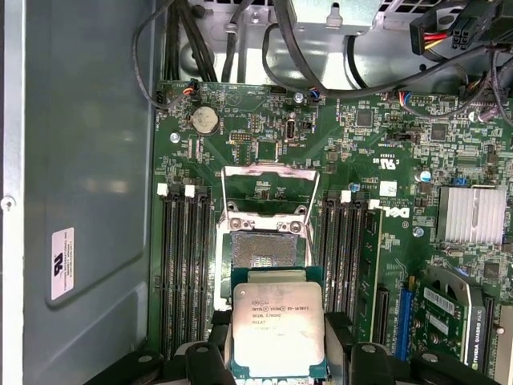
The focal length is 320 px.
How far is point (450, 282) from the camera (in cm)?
20.0
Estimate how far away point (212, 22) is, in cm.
25.7
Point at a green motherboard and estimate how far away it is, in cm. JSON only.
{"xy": [383, 162], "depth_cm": 24.6}
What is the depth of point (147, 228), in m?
0.25
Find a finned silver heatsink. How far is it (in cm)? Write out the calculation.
Pixel: (470, 214)
Edge pixels: (470, 241), (472, 188)
Size in pixels = sqrt((472 - 470)**2 + (241 - 188)**2) = 53 px
True size ~ 4.0 cm
Depth = focal length * true size / size in pixels = 320 * 4.0 / 53 = 24.2 cm
